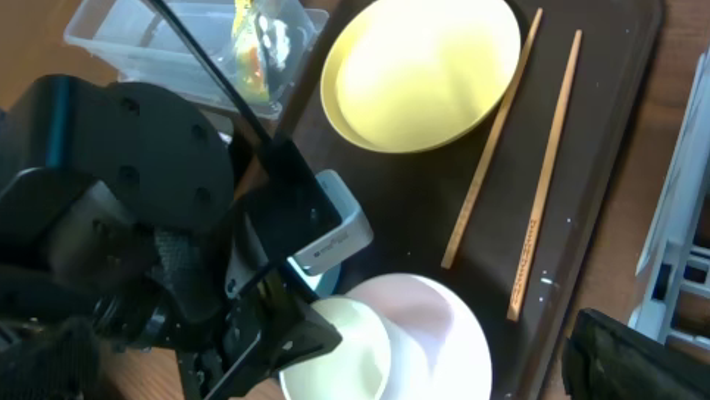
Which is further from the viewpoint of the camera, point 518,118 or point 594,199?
point 518,118

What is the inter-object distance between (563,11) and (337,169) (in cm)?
23.4

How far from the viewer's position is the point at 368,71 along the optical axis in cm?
46.3

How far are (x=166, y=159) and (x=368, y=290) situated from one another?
8.14 inches

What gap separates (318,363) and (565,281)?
0.566 feet

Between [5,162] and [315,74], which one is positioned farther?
[315,74]

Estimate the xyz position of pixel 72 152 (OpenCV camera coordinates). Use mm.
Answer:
(-80, -13, 129)

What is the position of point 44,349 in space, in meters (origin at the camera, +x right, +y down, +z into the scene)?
(-0.051, 0.024, 0.075)

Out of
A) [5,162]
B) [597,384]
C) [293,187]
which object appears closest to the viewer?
[597,384]

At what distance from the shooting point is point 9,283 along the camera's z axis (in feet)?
0.537

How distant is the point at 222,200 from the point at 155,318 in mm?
77

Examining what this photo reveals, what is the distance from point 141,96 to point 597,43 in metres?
0.355

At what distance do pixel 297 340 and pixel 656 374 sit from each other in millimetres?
196

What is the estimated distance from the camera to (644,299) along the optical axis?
0.742 ft

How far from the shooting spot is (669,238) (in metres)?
0.230

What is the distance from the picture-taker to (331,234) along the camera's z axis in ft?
0.754

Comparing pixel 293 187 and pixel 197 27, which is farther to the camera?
pixel 197 27

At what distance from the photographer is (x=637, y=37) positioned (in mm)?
368

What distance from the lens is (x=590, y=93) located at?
0.368 m

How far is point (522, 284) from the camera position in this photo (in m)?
0.338

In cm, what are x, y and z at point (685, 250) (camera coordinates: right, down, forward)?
(15.4, 2.3, 23.2)

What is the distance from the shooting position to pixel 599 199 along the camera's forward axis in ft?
1.108

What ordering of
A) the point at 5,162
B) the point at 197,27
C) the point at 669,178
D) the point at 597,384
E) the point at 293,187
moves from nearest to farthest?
the point at 597,384 < the point at 5,162 < the point at 293,187 < the point at 669,178 < the point at 197,27
